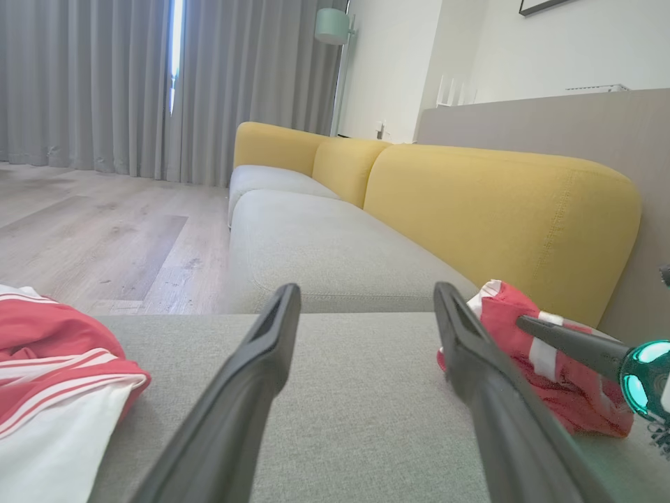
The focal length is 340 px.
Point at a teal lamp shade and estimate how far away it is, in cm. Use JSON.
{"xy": [331, 22], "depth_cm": 282.1}
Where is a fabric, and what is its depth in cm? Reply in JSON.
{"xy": [310, 242], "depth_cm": 82.5}
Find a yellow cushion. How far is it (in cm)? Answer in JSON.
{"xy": [527, 217], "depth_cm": 78.1}
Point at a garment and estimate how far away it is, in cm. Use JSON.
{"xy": [31, 383], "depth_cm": 20.9}
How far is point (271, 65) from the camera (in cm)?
323.2
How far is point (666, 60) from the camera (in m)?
1.045
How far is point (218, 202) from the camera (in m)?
2.736
